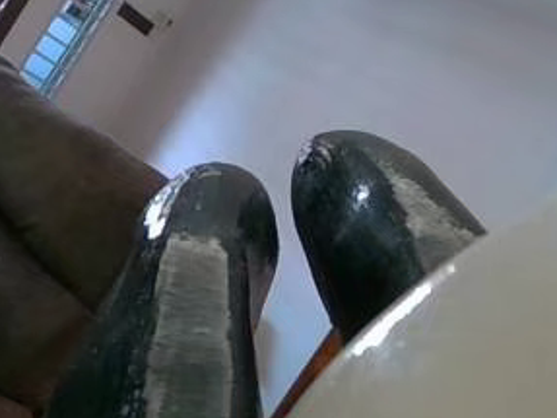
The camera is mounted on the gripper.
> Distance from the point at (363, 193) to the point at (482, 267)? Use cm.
Around 1.4 centimetres, point to point.
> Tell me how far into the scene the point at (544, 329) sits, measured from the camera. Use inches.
The camera is 2.9 inches from the point at (544, 329).
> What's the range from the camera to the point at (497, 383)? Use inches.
Looks like 2.8 inches.
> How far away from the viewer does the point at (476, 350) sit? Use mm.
It's about 75 millimetres away.
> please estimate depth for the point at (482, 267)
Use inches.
I'd say 3.3 inches.
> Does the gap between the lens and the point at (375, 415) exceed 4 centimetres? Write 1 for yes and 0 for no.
1
